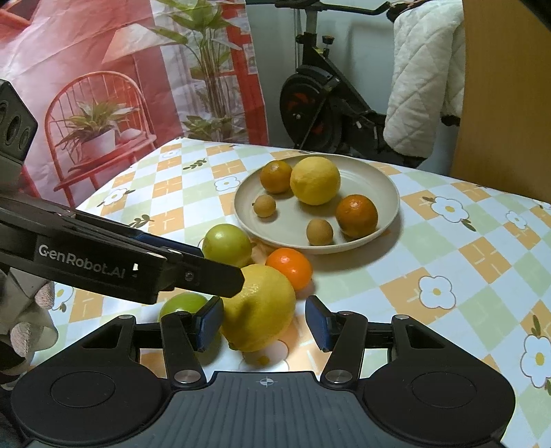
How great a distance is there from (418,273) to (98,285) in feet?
0.814

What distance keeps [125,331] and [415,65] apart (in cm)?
75.4

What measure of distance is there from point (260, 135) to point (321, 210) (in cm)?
95.9

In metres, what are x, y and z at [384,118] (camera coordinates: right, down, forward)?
(0.452, -0.464, 0.818)

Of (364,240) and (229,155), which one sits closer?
(364,240)

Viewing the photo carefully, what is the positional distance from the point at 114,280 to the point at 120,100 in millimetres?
965

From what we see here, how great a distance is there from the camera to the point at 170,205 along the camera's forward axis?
0.369m

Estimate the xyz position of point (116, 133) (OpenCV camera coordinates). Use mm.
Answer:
(-562, -405, 794)

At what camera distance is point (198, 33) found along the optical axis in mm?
728

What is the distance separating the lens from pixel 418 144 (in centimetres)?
59.7

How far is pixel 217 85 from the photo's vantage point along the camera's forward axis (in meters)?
0.902

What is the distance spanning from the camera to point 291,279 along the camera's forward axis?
0.210 metres

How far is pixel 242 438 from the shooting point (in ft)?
0.124

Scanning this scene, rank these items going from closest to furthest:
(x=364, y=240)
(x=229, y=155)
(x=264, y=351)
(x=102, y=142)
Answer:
(x=264, y=351) → (x=364, y=240) → (x=229, y=155) → (x=102, y=142)

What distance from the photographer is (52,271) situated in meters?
0.066

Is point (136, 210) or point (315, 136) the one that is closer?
point (136, 210)

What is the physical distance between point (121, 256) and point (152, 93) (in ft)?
3.201

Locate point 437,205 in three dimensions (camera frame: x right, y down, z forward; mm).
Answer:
(225, -45, 279)

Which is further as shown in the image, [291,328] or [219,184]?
[219,184]

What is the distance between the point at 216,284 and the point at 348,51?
1.439 m

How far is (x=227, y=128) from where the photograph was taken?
103.4 centimetres

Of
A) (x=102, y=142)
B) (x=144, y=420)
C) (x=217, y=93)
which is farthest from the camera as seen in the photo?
(x=217, y=93)

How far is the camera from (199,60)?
0.801 metres
